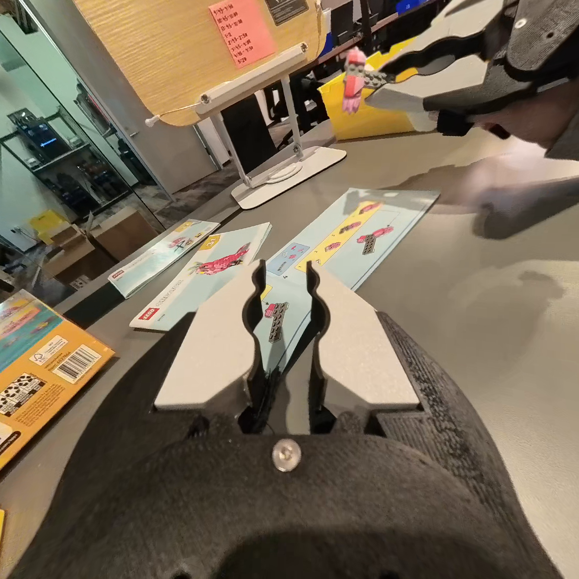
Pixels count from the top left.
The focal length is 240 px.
Check if the grey table @ 469,313 is closer to camera than the open pale-blue instruction sheet @ 372,232.
Answer: yes
How far is the spot at 261,207 from where the picture was taken?
Answer: 43.3 cm
How far apart are the spot at 261,207 and the open pale-blue instruction sheet @ 372,232 in real space, point to point?
Answer: 23.2 cm
